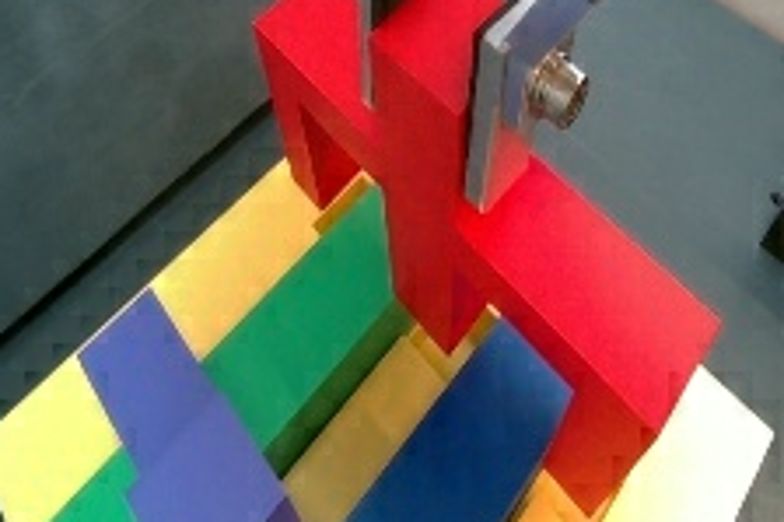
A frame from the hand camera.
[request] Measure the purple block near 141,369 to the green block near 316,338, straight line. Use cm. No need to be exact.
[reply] Looks like 6 cm.
